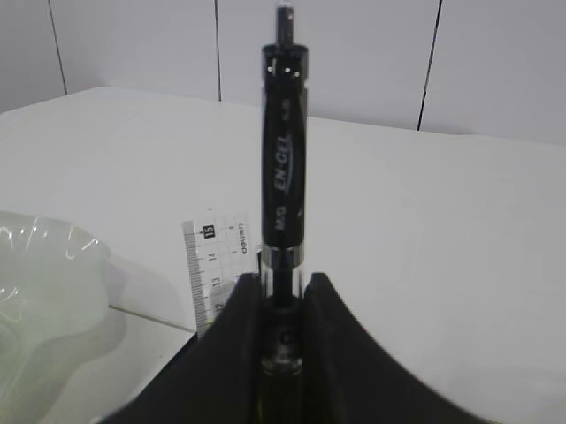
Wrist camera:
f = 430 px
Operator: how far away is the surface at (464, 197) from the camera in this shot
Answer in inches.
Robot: Looks like 20.6 in.
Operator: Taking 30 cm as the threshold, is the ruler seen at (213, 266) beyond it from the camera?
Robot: no
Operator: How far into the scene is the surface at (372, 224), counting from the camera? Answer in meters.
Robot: That's 0.460 m.
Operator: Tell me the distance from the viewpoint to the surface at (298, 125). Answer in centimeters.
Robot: Roughly 10.0 cm.
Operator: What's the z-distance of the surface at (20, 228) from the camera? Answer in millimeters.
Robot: Somewhere near 344 mm.
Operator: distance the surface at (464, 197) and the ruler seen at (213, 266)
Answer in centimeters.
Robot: About 43.2 cm apart.
